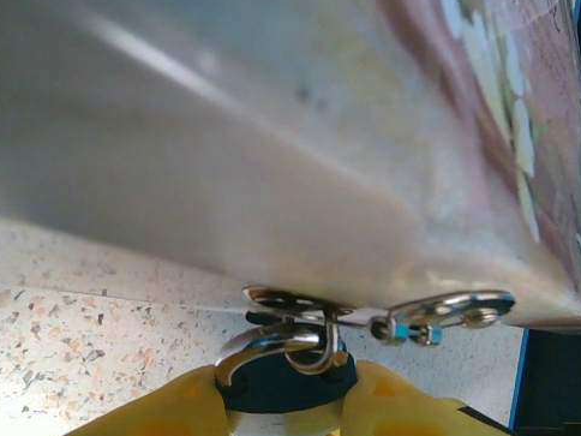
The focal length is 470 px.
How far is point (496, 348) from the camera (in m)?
0.49
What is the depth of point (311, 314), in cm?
8.6
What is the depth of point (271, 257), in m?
0.07
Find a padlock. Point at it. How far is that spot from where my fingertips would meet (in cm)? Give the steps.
Where the fingertips would meet: at (285, 394), depth: about 9.3 cm
Padlock: at (286, 374), depth: about 8.5 cm
Forward = object depth - fingertip depth = 8.5 - 9.3 = -0.8 cm
Right of the fingertips: about 0.0 cm
Down from the fingertips: about -0.7 cm
Total distance = sqrt(forward^2 + right^2 + down^2) = sqrt((-0.8)^2 + 0.0^2 + (-0.7)^2) = 1.1 cm
